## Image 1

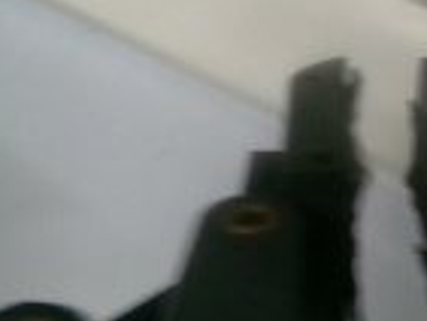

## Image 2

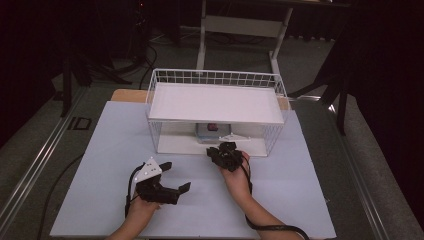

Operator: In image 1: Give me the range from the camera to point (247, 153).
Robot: 0.176m
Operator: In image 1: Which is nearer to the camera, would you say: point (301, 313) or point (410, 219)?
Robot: Point (301, 313)
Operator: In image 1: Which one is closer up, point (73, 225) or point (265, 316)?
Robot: Point (265, 316)
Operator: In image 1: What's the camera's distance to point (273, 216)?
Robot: 0.077m
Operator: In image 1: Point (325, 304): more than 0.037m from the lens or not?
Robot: Yes
